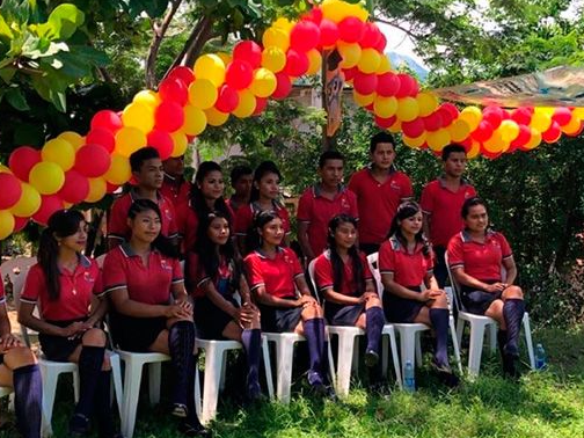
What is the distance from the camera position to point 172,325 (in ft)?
12.0

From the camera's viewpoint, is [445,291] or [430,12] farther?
[430,12]

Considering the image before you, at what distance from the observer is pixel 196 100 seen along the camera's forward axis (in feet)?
13.5

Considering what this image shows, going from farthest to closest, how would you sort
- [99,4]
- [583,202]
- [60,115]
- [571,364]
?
[583,202] > [571,364] > [60,115] > [99,4]

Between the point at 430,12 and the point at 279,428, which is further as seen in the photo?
the point at 430,12

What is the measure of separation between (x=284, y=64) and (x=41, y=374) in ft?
7.17

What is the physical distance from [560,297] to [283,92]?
3.38 metres

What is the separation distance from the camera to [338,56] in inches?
183

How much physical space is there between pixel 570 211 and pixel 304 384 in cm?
342

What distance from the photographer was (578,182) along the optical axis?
6438 millimetres

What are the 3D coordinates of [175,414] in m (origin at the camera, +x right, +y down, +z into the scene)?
(-0.55, 0.92, 3.53)

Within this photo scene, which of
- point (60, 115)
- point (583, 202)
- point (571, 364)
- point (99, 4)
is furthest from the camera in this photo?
point (583, 202)

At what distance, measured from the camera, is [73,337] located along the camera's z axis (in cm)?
352

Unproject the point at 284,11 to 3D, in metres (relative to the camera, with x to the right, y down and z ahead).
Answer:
(-0.05, -1.37, 4.96)

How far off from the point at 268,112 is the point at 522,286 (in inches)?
116

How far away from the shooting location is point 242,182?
15.8ft

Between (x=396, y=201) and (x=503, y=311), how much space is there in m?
1.02

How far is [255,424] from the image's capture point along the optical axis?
3.79 metres

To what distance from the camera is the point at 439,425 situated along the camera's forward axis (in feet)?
12.5

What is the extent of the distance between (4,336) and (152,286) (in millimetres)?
776

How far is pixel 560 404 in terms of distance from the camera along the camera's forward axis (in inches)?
167

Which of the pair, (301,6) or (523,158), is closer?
(301,6)

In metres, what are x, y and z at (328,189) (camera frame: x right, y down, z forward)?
(0.24, -0.19, 4.94)
